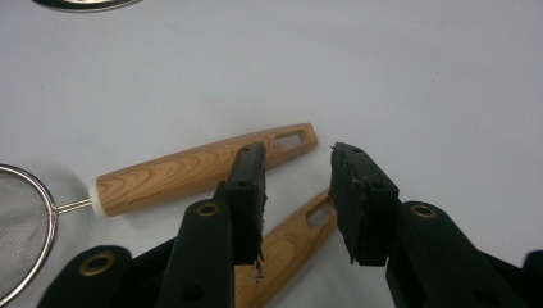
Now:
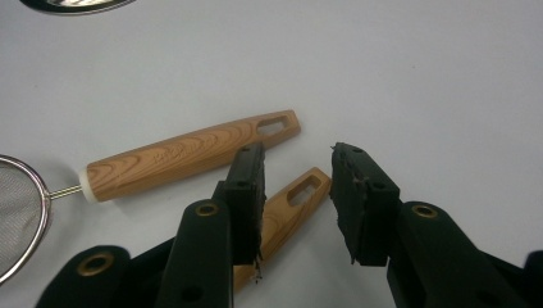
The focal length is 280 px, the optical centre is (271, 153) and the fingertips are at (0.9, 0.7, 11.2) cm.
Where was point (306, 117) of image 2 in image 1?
[322, 129]
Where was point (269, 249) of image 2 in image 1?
[289, 272]
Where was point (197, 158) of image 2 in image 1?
[212, 173]
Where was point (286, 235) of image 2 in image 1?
[305, 257]
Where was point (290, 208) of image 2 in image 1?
[308, 230]
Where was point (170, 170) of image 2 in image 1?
[185, 185]
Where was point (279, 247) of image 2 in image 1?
[298, 269]
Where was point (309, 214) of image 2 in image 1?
[327, 236]
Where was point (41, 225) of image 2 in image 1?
[49, 239]
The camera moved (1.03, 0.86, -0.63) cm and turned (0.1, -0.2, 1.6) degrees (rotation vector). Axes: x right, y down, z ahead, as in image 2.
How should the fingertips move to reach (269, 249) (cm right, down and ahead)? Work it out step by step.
In image 1: (289, 272)
Lens distortion: small
Corrected for the turn = (289, 272) rotated by (-0.1, 0.2, -1.6) degrees = (293, 272)
Parallax in x = 293 - 269 = 24 px
Pixels from centre = 293 - 271 = 22 px
Depth = (focal length * move right - pixels from centre * move ahead) / parallax = (280 * 1.03 - 22 * (-0.63)) / 24 = (288.4 - (-13.86)) / 24 = 302.26 / 24 = 12.6 cm
Right of the camera = (x - centre x) * depth / focal length = (269 - 271) * 12.6 / 280 = -0.1 cm
Down from the camera = (y - centre y) * depth / focal length = (249 - 153) * 12.6 / 280 = 4.3 cm
From the fingertips = (right, down, depth) - fingertips = (-0.1, 4.3, 12.6) - (0.9, 0.7, 11.2) = (-1.0, 3.6, 1.4) cm
Would the fingertips close on that exact spot? no
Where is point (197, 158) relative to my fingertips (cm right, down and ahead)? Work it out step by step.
In image 1: (212, 173)
Lens distortion: small
Corrected for the turn = (212, 173) rotated by (-0.1, 0.2, -1.6) degrees = (214, 175)
Parallax in x = 214 - 197 = 17 px
Pixels from centre = 214 - 271 = -57 px
Depth = (focal length * move right - pixels from centre * move ahead) / parallax = (280 * 1.03 - (-57) * (-0.63)) / 17 = (288.4 - 35.91) / 17 = 252.49 / 17 = 14.9 cm
Right of the camera = (x - centre x) * depth / focal length = (197 - 271) * 14.9 / 280 = -3.9 cm
Down from the camera = (y - centre y) * depth / focal length = (158 - 153) * 14.9 / 280 = 0.3 cm
From the fingertips = (right, down, depth) - fingertips = (-3.9, 0.3, 14.9) - (0.9, 0.7, 11.2) = (-4.8, -0.4, 3.7) cm
Would the fingertips close on that exact spot? no
